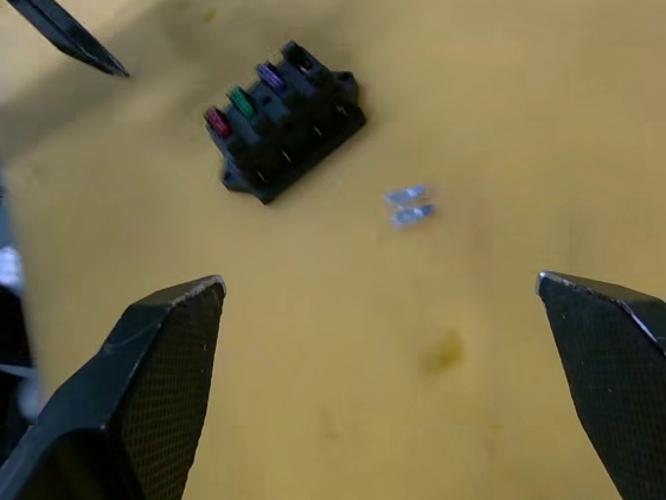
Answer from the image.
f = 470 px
Q1. distance from camera to the spot at (354, 52)?
(1) 144 millimeters
(2) 412 millimeters
(3) 244 millimeters
(4) 697 millimeters
A1. (3)

Q2. Along the viewing direction, how far away is the spot at (658, 454)?
(1) 64 millimeters
(2) 29 millimeters
(3) 43 millimeters
A2. (1)

Q3. How far from the camera would you say the spot at (429, 254) is?
(1) 91 millimeters
(2) 46 millimeters
(3) 179 millimeters
(4) 24 millimeters
A3. (3)

Q4. Can you see whether the spot at (454, 343) or the spot at (594, 301) is farther from the camera?
(1) the spot at (594, 301)
(2) the spot at (454, 343)
A4. (2)

Q5. Quick one: depth of the spot at (454, 385)?
(1) 151 millimeters
(2) 272 millimeters
A5. (1)

